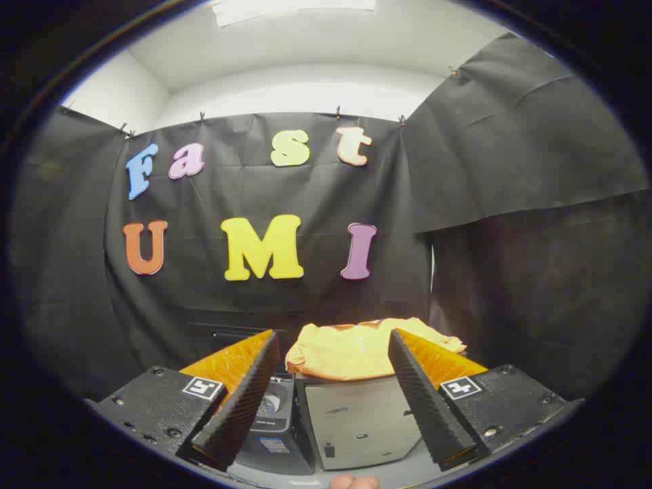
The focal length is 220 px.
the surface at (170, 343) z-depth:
852 mm.
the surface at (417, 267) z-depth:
940 mm.
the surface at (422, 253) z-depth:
939 mm.
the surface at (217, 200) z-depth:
931 mm.
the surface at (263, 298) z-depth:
947 mm.
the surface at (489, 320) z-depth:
567 mm.
